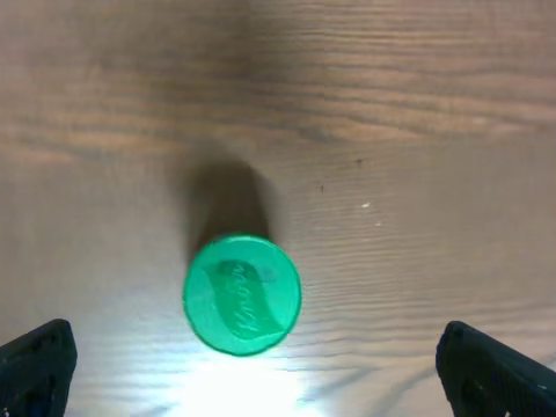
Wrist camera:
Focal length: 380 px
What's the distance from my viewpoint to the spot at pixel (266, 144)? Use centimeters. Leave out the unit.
29.3
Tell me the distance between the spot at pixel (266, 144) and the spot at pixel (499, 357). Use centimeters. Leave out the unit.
23.7
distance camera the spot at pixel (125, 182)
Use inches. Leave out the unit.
10.7
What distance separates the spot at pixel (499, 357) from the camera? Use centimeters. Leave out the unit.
7.6
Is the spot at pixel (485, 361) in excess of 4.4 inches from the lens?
nope
